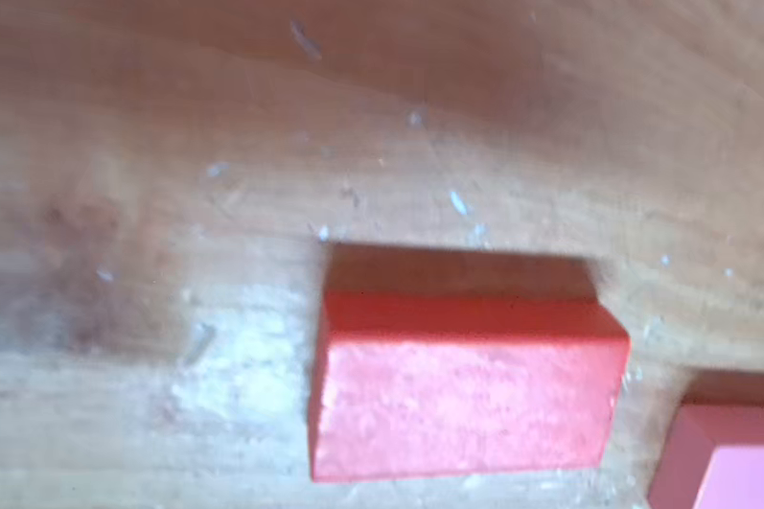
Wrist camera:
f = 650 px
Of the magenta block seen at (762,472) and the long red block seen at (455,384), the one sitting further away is the magenta block.
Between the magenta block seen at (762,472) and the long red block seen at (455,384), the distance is 8.3 cm.
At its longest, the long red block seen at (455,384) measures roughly 6.0 cm.
